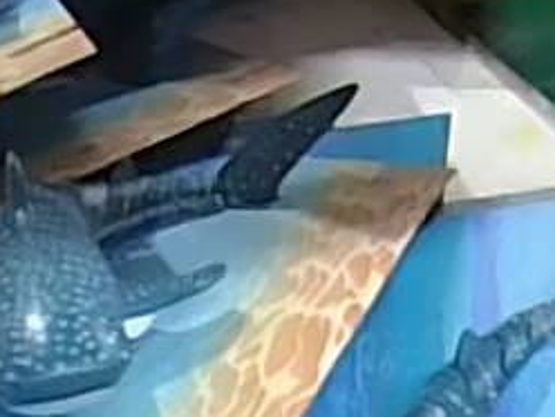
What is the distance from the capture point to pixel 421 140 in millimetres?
689

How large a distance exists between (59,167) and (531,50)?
22.80 inches

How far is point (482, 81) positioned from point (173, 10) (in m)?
0.223

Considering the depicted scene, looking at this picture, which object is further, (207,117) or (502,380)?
(207,117)

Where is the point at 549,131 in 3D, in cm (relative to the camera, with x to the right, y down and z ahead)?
(17.0, -4.9, 81.9)

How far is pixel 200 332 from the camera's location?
0.502 metres

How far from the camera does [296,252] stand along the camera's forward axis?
55.8 centimetres

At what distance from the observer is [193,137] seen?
2.216 ft

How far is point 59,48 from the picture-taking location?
1.876ft

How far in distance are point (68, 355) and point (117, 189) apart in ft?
0.646

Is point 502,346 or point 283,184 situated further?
point 283,184

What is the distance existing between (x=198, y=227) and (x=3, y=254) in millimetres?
151

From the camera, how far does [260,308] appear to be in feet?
1.690

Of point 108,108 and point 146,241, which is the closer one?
point 146,241

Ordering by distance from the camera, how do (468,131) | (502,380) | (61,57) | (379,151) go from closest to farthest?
1. (502,380)
2. (61,57)
3. (379,151)
4. (468,131)

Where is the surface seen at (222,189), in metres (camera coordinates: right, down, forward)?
(-0.026, -0.009, 0.610)

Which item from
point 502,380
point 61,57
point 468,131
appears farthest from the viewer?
point 468,131

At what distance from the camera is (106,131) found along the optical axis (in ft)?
2.222

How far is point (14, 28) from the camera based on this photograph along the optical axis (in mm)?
614

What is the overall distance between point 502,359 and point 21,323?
0.206m

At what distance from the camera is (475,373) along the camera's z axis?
1.715 feet

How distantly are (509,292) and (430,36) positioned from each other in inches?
15.33

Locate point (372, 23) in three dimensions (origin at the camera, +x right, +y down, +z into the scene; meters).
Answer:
(0.068, -0.132, 0.914)
